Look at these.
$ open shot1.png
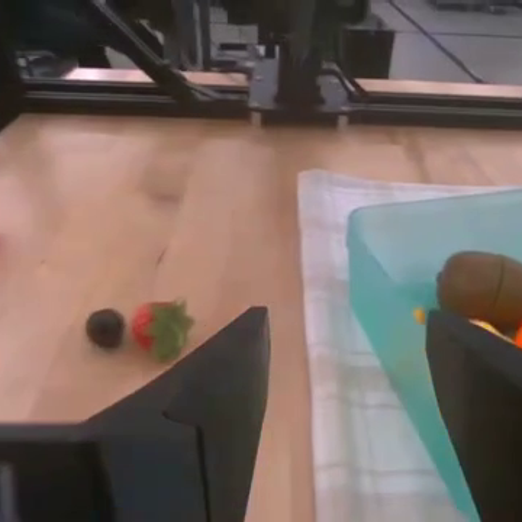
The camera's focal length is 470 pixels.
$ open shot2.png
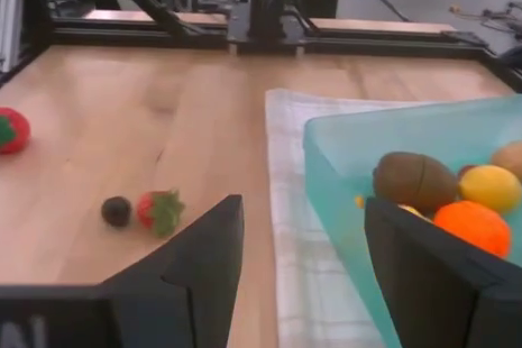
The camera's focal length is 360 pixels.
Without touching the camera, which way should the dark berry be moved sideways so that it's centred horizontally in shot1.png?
Right.
